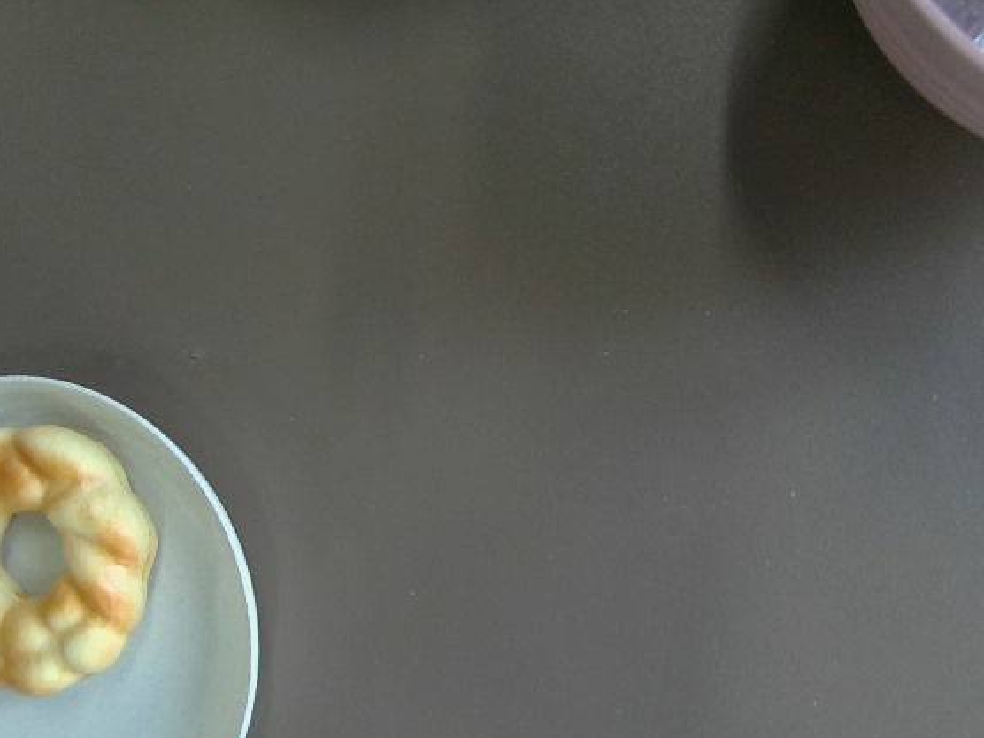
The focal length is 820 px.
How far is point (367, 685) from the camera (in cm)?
30.9
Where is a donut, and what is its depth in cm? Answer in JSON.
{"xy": [15, 641], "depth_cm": 31.1}
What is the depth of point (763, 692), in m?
0.277
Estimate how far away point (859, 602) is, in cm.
27.1
